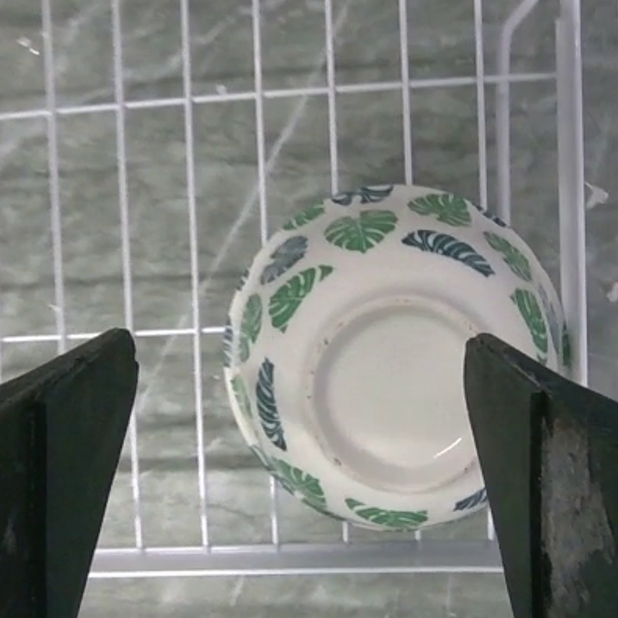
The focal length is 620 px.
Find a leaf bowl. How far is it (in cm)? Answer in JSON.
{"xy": [354, 312], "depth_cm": 17.1}
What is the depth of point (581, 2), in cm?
25.5
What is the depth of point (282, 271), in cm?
19.0
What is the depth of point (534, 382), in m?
0.10
